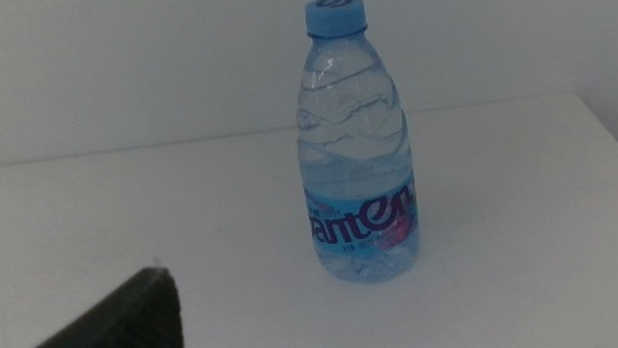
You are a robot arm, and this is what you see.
Q: How far would the fingers have to move in a straight line to touch the bottle at column 353, row 134, in cm? A rough figure will do. Use a full sentence.
A: The separation between the fingertips and the bottle at column 353, row 134 measures 28 centimetres.
Q: How far forward until the jaws are level with the blue cap at column 335, row 13, in cm? A rough figure will do. Use a full sentence.
A: Along the gripper's pointing direction, the blue cap at column 335, row 13 lies ahead of the fingertips by 27 centimetres.
Q: Is my end effector aligned on the blue cap at column 335, row 13 inside 1.2 centimetres?
A: No.
